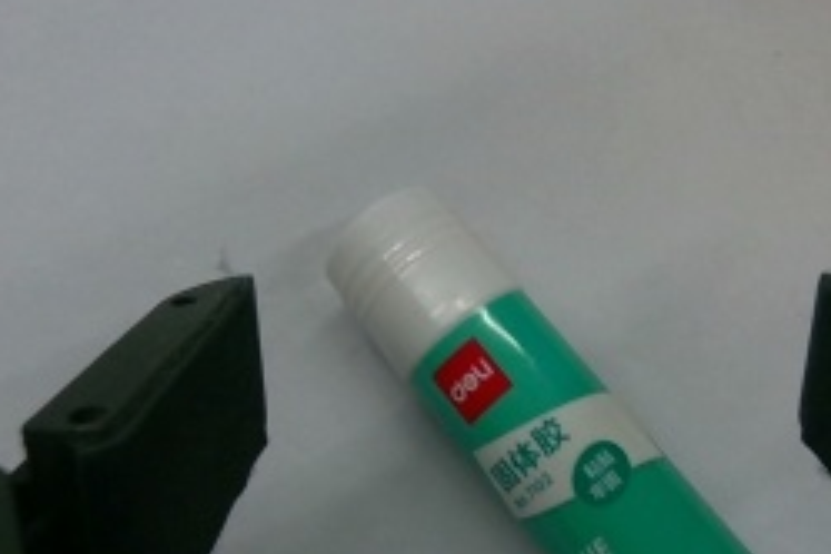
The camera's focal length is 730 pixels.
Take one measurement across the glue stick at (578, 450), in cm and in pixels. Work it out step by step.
Real span ~ 2.3 cm
Endpoints: (512, 508), (626, 410)
Apparent span = sqrt((626 - 512)**2 + (508 - 410)**2) = 150 px
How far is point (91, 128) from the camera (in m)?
0.159
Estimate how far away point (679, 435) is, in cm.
13.5
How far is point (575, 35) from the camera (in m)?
0.174
